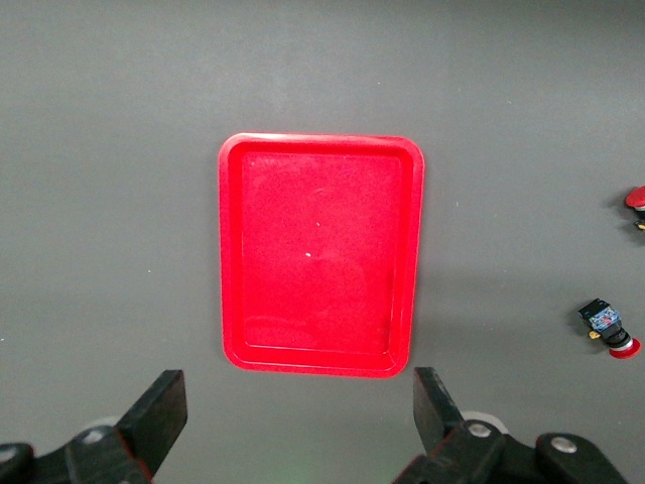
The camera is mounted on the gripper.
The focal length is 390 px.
[request] What depth would a depth sensor at the camera report for the red tray located at (317,252)? A rough figure will do. Write numbers in words.
[reply] Five hundred fifty millimetres.
[request] In this picture, how far from the camera is the spot at pixel (182,396)? A rough figure will do. Write numbers in words.
[reply] One hundred forty-eight millimetres.
[request] From the camera, how far is the spot at pixel (25,203)? A rough figure will do. Write numbers in words.
[reply] Five hundred sixty-six millimetres.
[request] the depth at the spot at pixel (158,166)? A rough figure will do. Write numbers in words.
[reply] Five hundred forty-two millimetres.
[request] Say whether the spot at pixel (319,405) sits closer to the lens than the spot at pixel (597,198) does.
[reply] No.
[request] What's the distance to the spot at pixel (65,414) from the camera position? A rough figure will do. Write numbers in words.
[reply] Six hundred thirty-five millimetres.
[request] Now find how far the red tray located at (317,252) is from the spot at pixel (496,370). A rough figure will do. Write numbers in words.
[reply] Three hundred fourteen millimetres.
